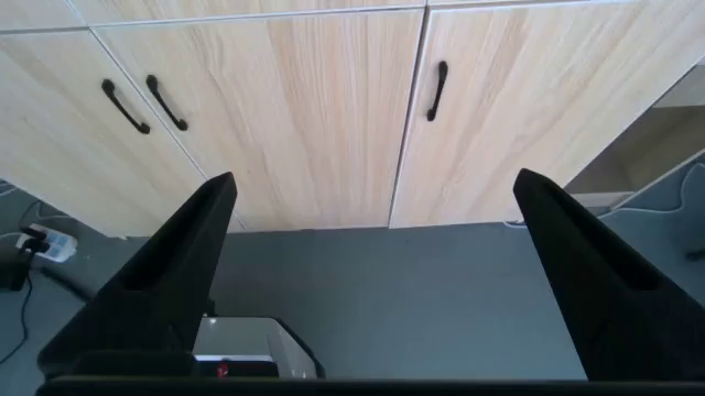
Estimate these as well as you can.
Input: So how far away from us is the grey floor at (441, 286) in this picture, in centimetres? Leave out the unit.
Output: 109.3
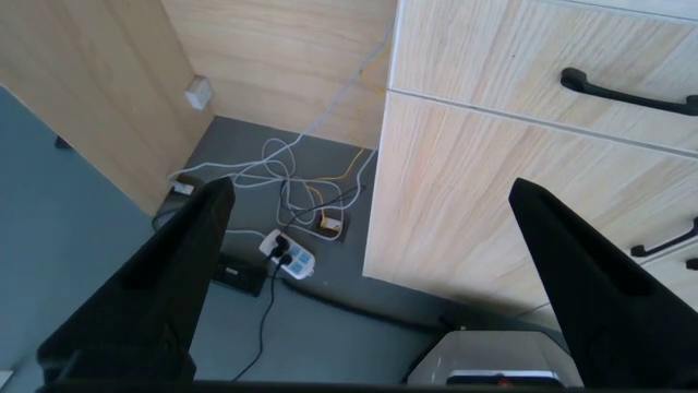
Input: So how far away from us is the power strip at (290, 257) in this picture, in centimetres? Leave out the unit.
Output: 104.9
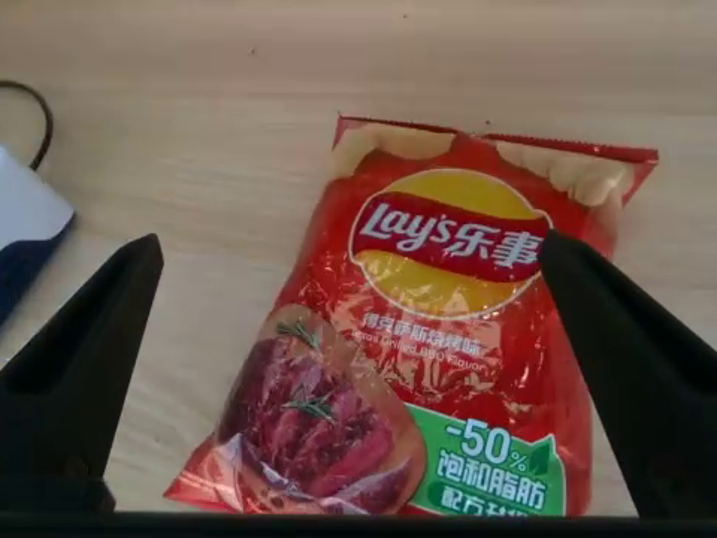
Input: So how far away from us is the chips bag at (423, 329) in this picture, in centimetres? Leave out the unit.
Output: 19.3
